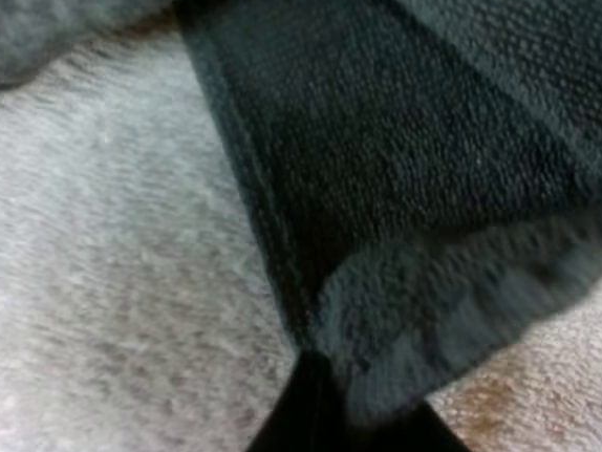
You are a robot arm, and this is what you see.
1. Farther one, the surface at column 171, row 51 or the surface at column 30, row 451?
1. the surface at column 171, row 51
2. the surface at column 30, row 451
2
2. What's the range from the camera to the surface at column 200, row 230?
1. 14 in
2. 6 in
2
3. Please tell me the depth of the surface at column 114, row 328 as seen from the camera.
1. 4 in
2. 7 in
2
